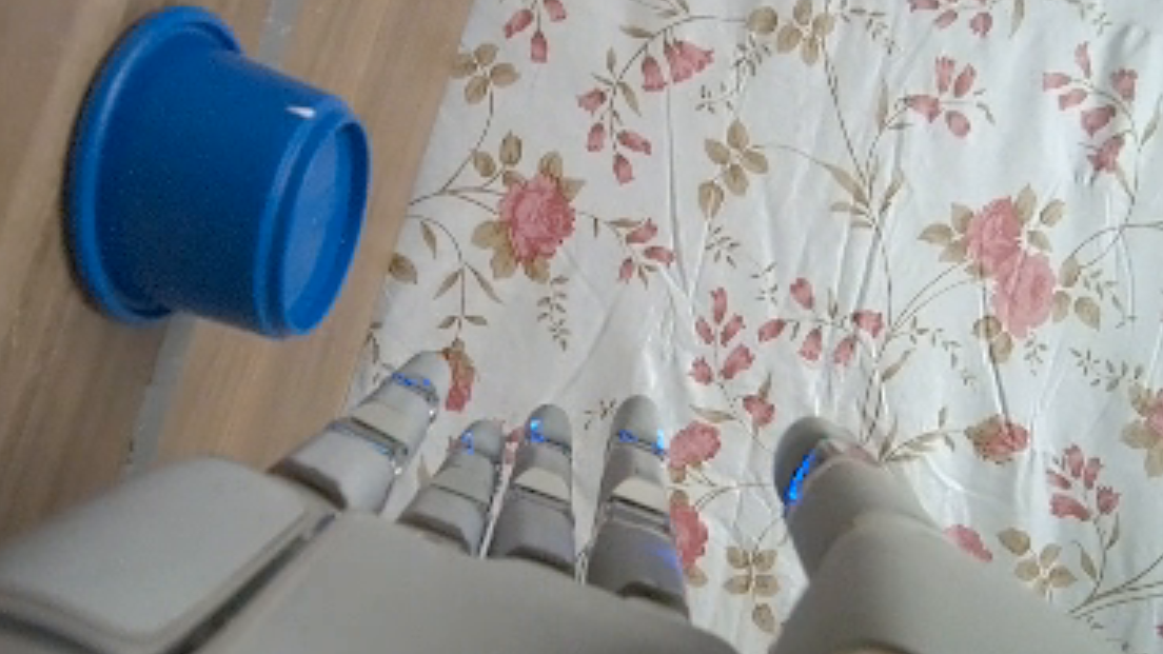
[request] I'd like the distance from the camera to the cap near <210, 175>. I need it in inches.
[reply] 6.6
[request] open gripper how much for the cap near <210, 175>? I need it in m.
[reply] 0.078
